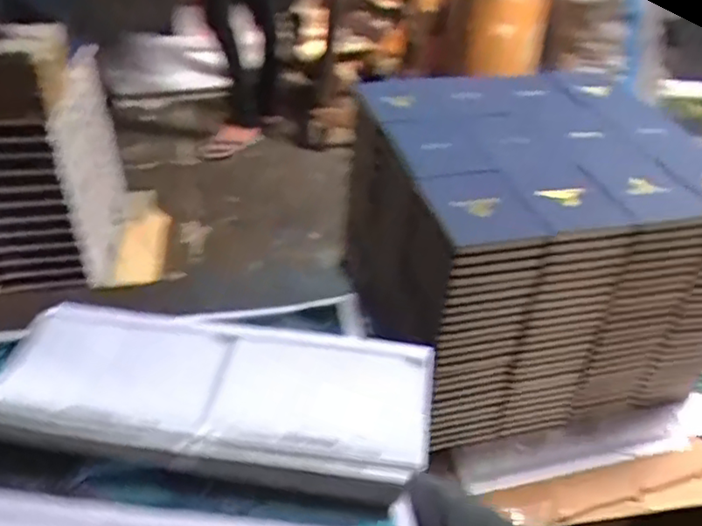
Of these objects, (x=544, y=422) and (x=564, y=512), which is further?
(x=544, y=422)

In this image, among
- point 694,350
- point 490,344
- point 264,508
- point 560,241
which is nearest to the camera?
point 264,508

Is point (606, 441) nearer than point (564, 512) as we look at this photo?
No

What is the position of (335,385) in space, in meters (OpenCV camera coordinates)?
(-0.012, 0.098, 0.527)

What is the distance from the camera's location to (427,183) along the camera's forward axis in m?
1.20

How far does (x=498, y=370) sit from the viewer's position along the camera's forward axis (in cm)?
117.8

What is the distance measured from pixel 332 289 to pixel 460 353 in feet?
2.48

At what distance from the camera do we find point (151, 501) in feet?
1.43

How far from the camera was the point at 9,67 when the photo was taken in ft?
4.17

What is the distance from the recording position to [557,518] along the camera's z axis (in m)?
1.14

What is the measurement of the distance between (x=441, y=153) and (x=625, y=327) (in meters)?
0.47

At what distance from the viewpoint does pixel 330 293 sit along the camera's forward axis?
6.105 feet

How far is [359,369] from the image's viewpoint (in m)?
0.52

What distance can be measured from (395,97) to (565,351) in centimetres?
59.7

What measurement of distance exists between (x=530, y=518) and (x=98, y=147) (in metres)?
1.36

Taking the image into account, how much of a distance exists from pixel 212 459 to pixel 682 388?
1.18 m

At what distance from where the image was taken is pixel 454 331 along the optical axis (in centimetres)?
111.1

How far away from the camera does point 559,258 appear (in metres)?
1.02

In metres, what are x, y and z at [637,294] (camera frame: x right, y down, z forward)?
(0.503, 0.056, 1.138)

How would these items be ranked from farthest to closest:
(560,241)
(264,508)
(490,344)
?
(490,344) → (560,241) → (264,508)

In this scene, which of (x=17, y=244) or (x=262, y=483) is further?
(x=17, y=244)

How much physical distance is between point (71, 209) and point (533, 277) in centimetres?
104.8

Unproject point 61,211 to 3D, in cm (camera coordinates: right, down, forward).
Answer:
(-64.6, -11.6, 150.3)
